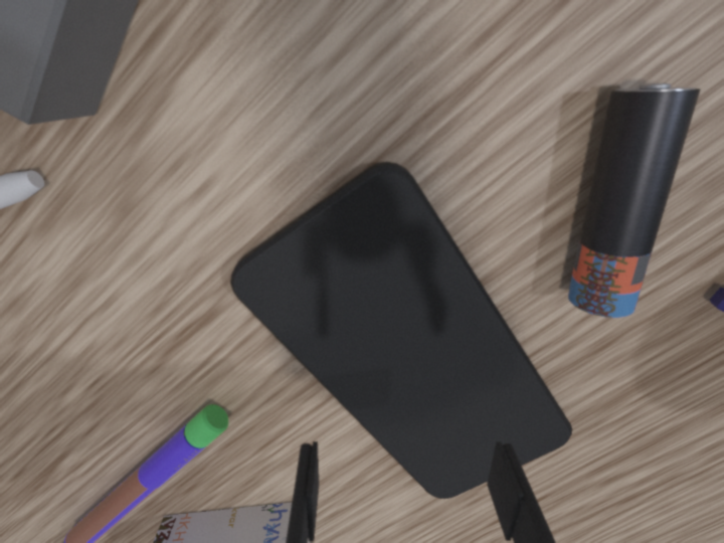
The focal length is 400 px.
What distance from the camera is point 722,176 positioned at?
0.136 m

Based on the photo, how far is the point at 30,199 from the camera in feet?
0.426

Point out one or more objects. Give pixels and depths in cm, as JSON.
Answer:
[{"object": "phone", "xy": [401, 332], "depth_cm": 14.8}, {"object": "battery", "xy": [629, 195], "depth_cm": 11.7}, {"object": "marker", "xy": [151, 475], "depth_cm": 17.0}]

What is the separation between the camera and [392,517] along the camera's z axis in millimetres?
209

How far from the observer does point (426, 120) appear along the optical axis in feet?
0.407

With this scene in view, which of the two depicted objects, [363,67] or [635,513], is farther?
[635,513]

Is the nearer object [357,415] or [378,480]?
[357,415]

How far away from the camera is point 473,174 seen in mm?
132

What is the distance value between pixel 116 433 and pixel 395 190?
161 millimetres

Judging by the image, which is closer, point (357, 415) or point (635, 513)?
point (357, 415)

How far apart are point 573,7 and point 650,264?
3.71 inches

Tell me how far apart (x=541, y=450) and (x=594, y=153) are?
0.129 m

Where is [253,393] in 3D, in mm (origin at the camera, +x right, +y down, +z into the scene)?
(-46, 52, 169)

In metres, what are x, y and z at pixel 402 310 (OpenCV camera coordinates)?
(0.015, 0.014, 0.144)

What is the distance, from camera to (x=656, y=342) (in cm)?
16.6

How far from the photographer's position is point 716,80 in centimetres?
12.3

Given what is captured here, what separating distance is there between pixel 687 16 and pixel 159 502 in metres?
0.281

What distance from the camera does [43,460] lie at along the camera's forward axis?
0.180 meters
